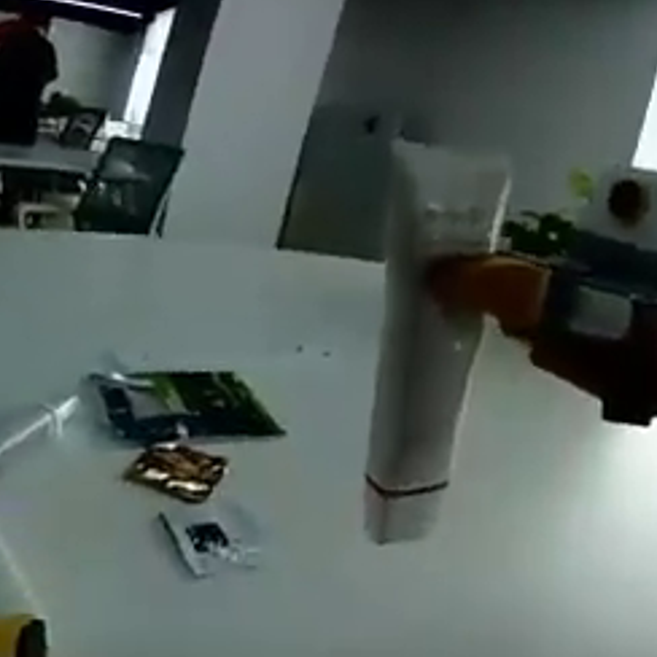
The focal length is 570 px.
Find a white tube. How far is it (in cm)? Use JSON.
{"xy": [448, 197], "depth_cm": 21.7}
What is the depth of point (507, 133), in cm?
283.4
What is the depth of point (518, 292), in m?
0.225
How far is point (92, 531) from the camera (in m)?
0.304
